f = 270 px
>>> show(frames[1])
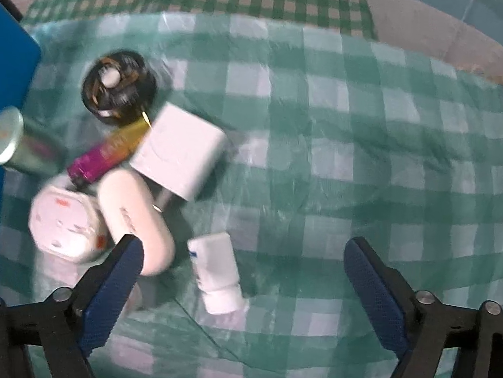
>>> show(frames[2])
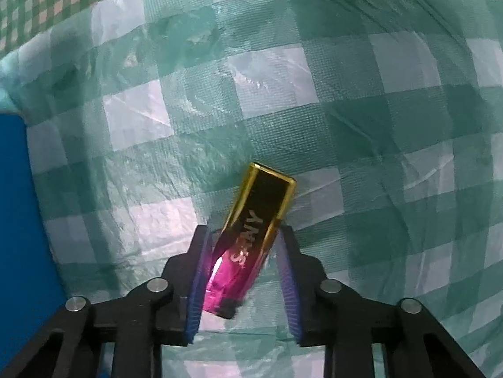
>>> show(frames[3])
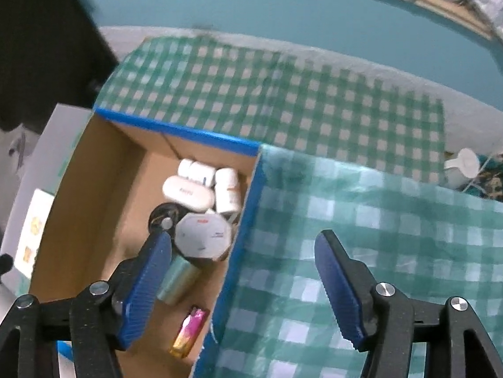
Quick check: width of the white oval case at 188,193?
3.6 centimeters
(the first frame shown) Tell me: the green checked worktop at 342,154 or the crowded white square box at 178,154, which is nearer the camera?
the crowded white square box
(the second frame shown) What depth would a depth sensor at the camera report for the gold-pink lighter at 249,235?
11.4 centimeters
